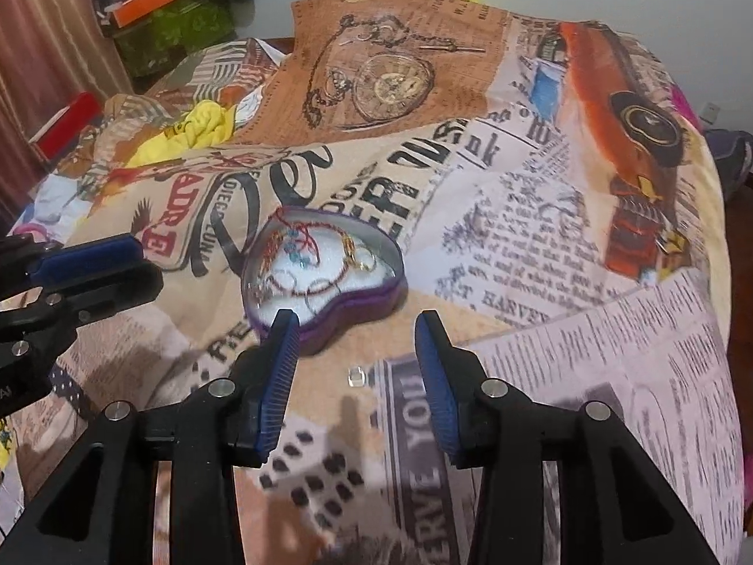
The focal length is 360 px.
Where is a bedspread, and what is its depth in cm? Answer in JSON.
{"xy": [566, 256], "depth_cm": 22.4}
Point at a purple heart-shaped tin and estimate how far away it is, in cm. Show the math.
Location: (324, 279)
Opposite edges: (249, 249), (390, 314)
Apparent size = √((390 − 249)² + (314 − 249)²) = 155 px
Physical size ≈ 10.1 cm
Distance from the camera = focal length × physical size ÷ apparent size = 360 × 10.1 ÷ 155 = 23.5 cm
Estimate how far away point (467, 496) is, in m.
0.14
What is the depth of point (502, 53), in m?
0.47
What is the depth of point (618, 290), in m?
0.20
